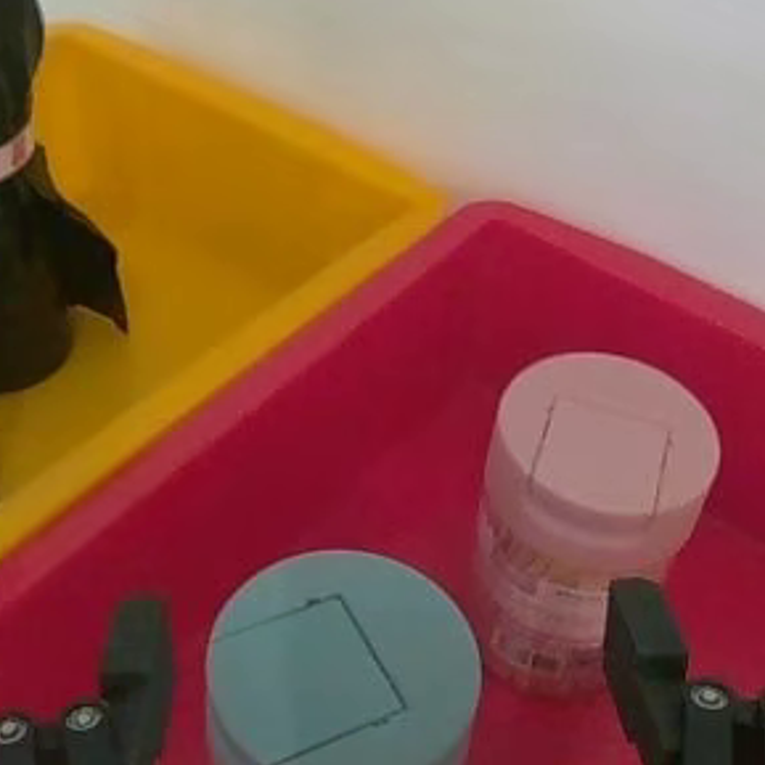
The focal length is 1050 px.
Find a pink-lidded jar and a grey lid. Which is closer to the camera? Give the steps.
Pink-lidded jar: pixel (602, 453), depth ≈ 22.5 cm
Grey lid: pixel (345, 673), depth ≈ 18.4 cm
Depths: 18.4 < 22.5
Closer: grey lid
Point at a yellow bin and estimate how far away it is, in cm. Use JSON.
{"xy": [244, 215], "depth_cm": 36.9}
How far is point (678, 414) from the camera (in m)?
0.234
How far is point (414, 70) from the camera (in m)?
0.329
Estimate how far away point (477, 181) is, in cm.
33.6
